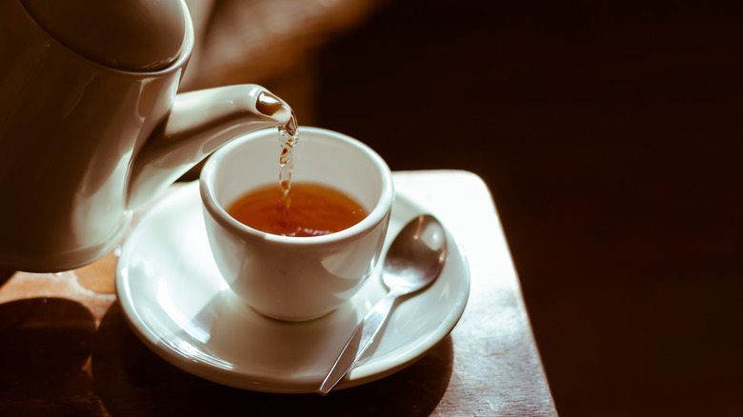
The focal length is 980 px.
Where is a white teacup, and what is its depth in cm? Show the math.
Location: (290, 257)
Edges: (274, 316), (318, 129)
Size in pixels = √((318 - 274)² + (316 - 129)²) = 192 px
Real size ≈ 8.0 cm
Distance = focal length × real size / size in pixels = 980 × 8.0 / 192 = 40.8 cm
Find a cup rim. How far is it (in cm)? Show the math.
Location: (296, 240)
Edges: (199, 188), (393, 198)
Size in pixels = √((393 - 199)² + (198 - 188)²) = 194 px
Real size ≈ 8.0 cm
Distance = focal length × real size / size in pixels = 980 × 8.0 / 194 = 40.4 cm
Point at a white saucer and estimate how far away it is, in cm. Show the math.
Location: (251, 339)
Edges: (116, 287), (448, 333)
Size in pixels = √((448 - 116)² + (333 - 287)²) = 335 px
Real size ≈ 14.2 cm
Distance = focal length × real size / size in pixels = 980 × 14.2 / 335 = 41.5 cm
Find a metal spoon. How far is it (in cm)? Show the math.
Location: (401, 281)
Edges: (325, 393), (437, 220)
Size in pixels = √((437 - 325)² + (393 - 220)²) = 206 px
Real size ≈ 9.4 cm
Distance = focal length × real size / size in pixels = 980 × 9.4 / 206 = 44.7 cm
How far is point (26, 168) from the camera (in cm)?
37.1
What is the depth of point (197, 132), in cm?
40.1
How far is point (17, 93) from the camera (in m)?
0.360
